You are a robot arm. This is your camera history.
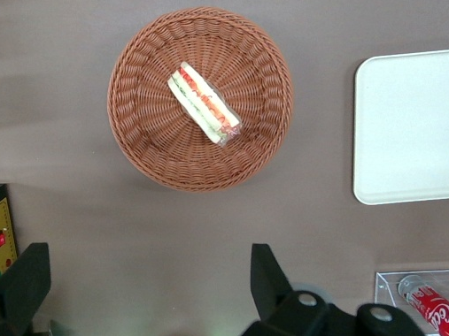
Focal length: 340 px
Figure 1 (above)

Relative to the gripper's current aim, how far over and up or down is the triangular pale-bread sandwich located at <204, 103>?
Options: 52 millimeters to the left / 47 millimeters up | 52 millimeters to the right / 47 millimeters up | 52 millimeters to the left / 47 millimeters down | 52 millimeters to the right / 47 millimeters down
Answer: 52 millimeters to the right / 47 millimeters up
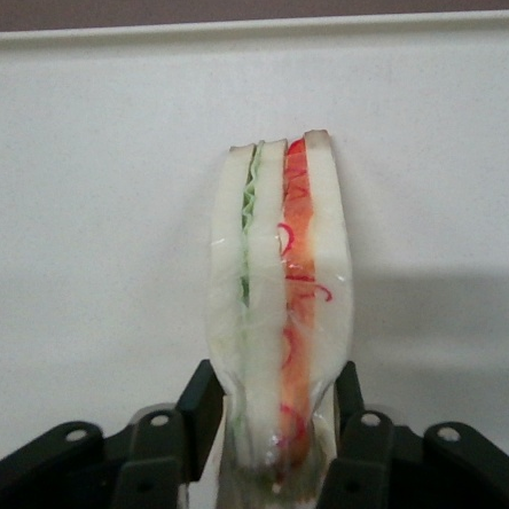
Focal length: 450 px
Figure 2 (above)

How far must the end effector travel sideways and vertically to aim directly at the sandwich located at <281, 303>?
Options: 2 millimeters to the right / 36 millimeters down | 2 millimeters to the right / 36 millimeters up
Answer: 2 millimeters to the right / 36 millimeters up
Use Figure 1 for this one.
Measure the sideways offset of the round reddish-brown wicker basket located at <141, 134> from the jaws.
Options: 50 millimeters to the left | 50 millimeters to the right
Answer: 50 millimeters to the left
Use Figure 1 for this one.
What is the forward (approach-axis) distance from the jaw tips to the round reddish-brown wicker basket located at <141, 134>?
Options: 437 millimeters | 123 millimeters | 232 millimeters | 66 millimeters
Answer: 437 millimeters
